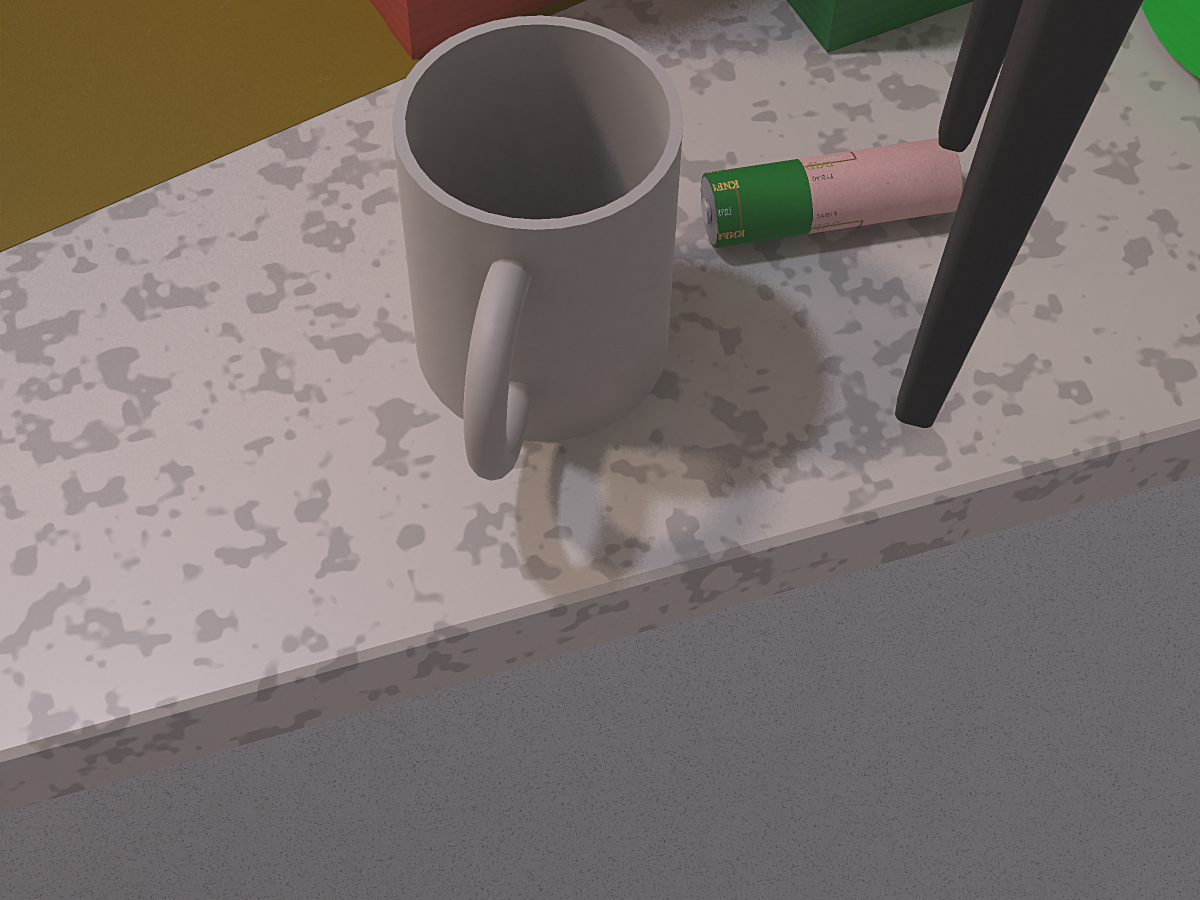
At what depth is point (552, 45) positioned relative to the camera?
47.3 centimetres

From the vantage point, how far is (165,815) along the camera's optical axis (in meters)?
1.38

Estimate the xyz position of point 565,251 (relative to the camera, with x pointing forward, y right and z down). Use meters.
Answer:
(0.439, -0.008, -0.045)

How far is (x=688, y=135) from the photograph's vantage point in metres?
0.56

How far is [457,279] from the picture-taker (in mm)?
455

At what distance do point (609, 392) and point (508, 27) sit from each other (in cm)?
9.5

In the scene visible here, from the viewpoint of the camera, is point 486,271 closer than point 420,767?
Yes

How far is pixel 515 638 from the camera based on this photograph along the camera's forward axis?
0.48m

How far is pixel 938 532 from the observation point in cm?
51.0

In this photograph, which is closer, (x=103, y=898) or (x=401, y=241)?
(x=401, y=241)

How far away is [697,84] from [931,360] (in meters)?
0.32

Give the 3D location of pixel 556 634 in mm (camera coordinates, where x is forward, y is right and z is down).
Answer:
(488, -11, 47)

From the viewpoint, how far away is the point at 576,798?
4.576 ft

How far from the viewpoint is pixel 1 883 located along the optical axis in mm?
1353

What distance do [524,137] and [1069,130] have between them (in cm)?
28.5

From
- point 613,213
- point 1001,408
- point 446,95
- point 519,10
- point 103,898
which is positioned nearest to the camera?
point 613,213

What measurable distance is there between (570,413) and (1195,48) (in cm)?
22.6
